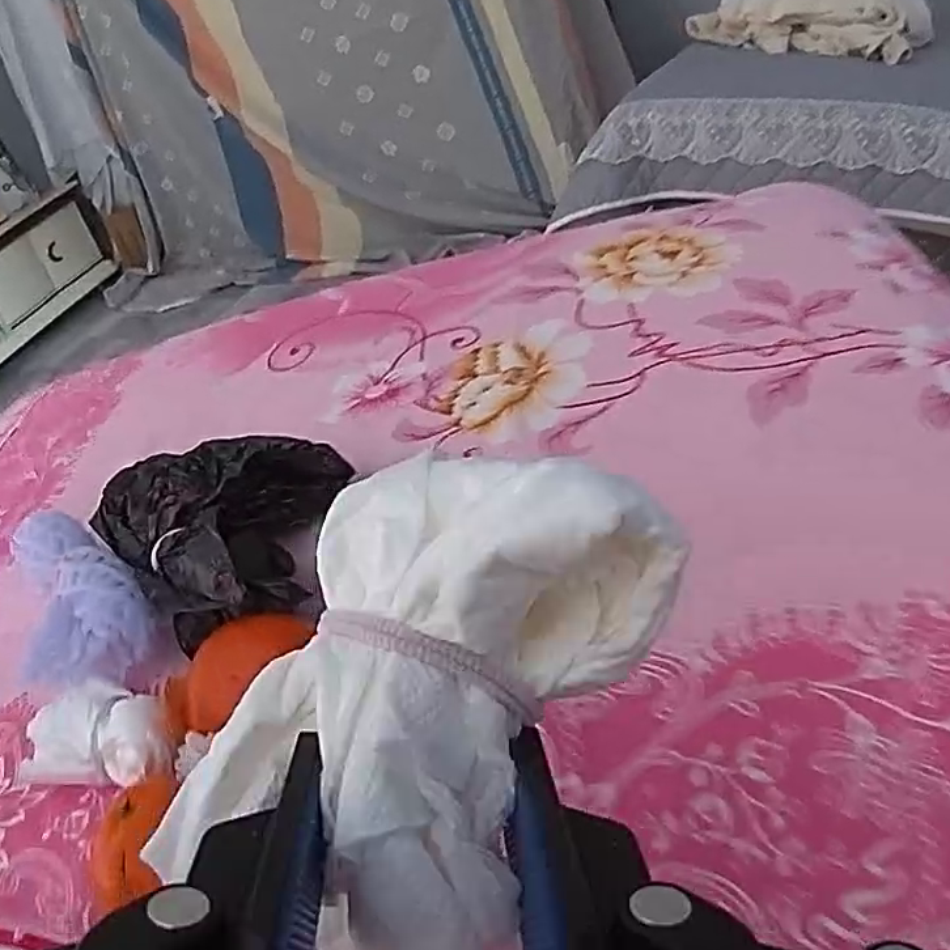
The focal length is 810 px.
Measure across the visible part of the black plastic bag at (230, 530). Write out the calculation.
True size ≈ 10.5 cm
Opposite edges: (136, 570), (352, 480)
Apparent size = √((352 - 136)² + (570 - 480)²) = 234 px
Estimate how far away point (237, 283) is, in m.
2.345
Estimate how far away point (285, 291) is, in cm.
218.9
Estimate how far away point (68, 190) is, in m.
2.578
